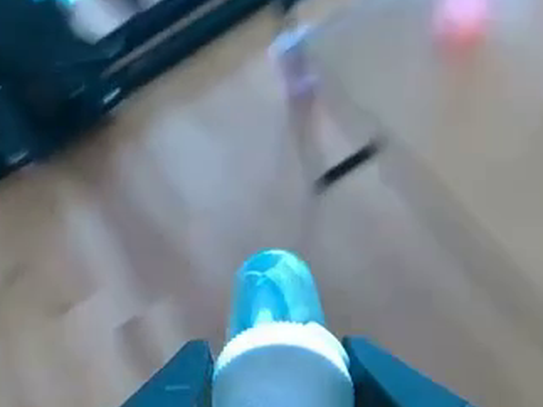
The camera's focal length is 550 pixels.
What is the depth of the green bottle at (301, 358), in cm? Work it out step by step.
Physical size ≈ 2.3 cm
Edges: (217, 358), (348, 358)
Size in pixels = 348 - 217 = 131 px
Depth = focal length · physical size / size in pixels = 550 · 2.3 / 131 = 9.7 cm
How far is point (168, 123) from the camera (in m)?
0.521
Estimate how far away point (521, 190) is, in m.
0.247
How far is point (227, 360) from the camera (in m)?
0.095
